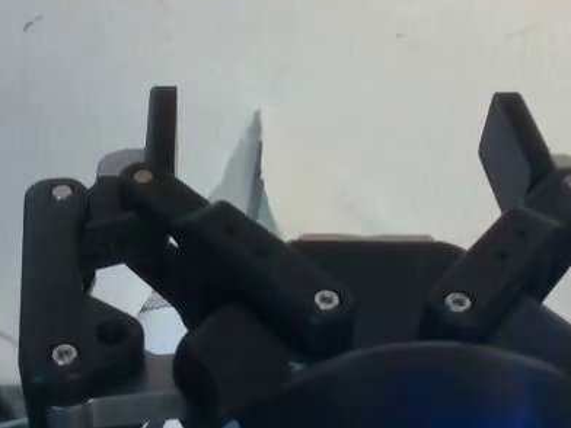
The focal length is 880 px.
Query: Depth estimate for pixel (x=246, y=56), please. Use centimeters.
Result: It's roughly 56 centimeters from the lens.
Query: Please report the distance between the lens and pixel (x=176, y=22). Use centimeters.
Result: Depth: 54 centimeters.
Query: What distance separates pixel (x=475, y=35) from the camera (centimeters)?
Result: 56 centimeters from the camera.
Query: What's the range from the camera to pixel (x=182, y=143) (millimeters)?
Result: Maybe 600 millimeters.
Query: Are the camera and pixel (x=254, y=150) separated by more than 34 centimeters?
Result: yep
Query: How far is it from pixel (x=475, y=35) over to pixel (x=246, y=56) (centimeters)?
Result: Straight line: 14 centimeters.
